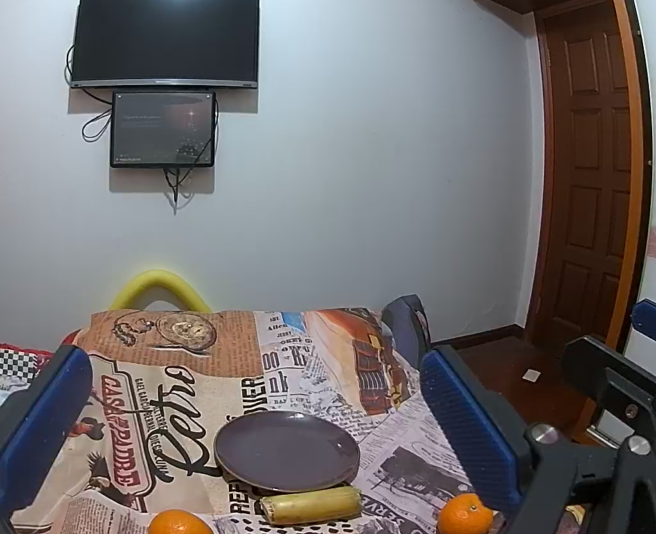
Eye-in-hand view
Guess how far the point at x=439, y=62 is from the lens. Roughly is fine.
Looks like 1.7 meters.
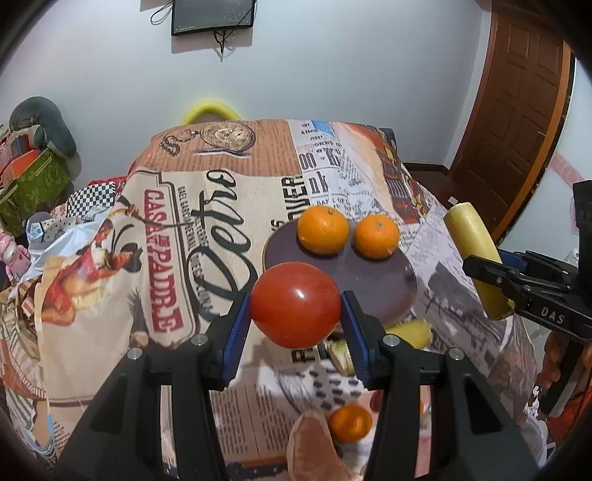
Guess how far the point at x=394, y=198 is from the lens. Roughly is fine.
Looks like 0.4 meters.
